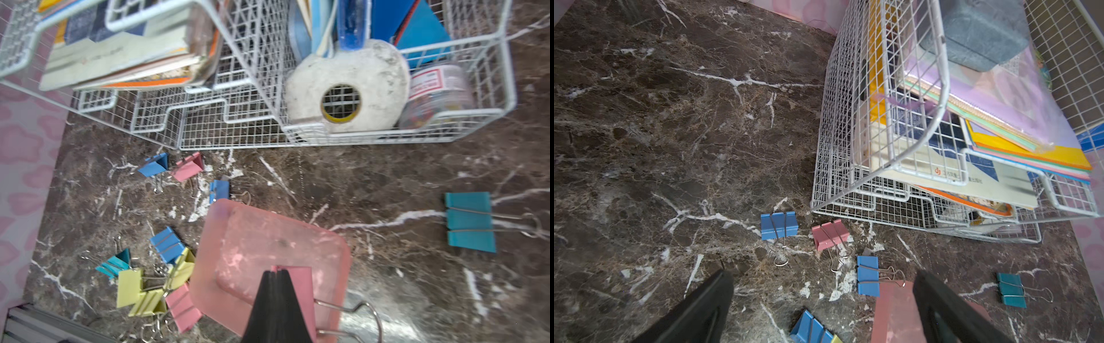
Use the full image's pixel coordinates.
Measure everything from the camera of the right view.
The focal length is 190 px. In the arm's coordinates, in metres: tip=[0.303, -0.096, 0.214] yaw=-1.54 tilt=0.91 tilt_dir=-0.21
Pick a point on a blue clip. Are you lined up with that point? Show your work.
Blue clip: at (779, 225)
Where the gripper would land if lowered vertically: (780, 265)
Gap right in the image ≈ -0.009 m
Gap up in the image ≈ 0.047 m
Image right, in the arm's axes = (cos(yaw), sin(yaw)) = (cos(-1.54), sin(-1.54)) = (0.031, -1.000)
Image up, in the arm's axes = (-sin(yaw), cos(yaw)) = (1.000, 0.031)
Move = gap right · image right + gap up · image up = -0.009 · (0.031, -1.000) + 0.047 · (1.000, 0.031) = (0.047, 0.010) m
Goal = tip + move = (0.303, -0.096) + (0.047, 0.010) = (0.350, -0.086) m
Distance to move = √(0.047² + 0.010²) = 0.048 m
Lined up (within 0.02 m)? 0.048 ≥ 0.02, so no
